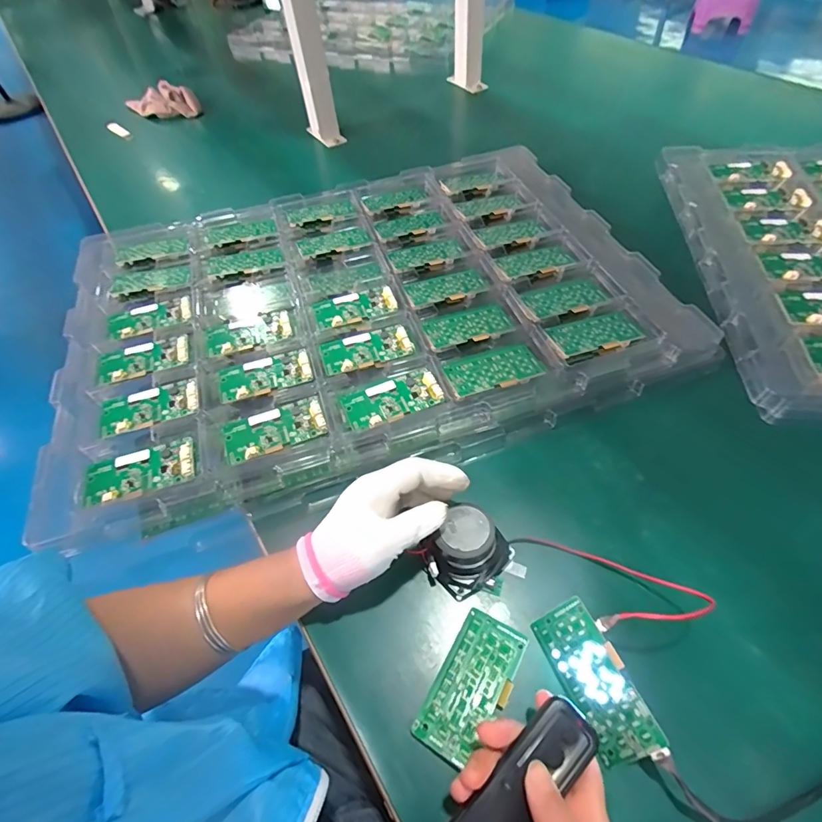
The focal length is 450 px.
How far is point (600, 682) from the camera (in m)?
0.31
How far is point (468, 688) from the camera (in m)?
0.32
